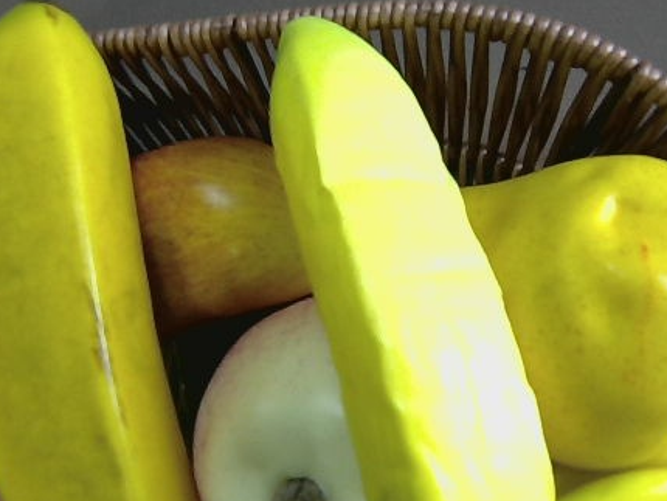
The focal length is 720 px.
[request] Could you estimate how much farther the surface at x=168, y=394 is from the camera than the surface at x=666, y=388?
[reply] Just about 4.3cm.
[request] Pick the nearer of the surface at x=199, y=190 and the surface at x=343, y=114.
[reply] The surface at x=343, y=114 is nearer the lens.
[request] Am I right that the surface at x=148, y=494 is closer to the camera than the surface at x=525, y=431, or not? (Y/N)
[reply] N.
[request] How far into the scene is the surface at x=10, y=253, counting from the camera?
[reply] The camera is 17.1cm from the surface at x=10, y=253.
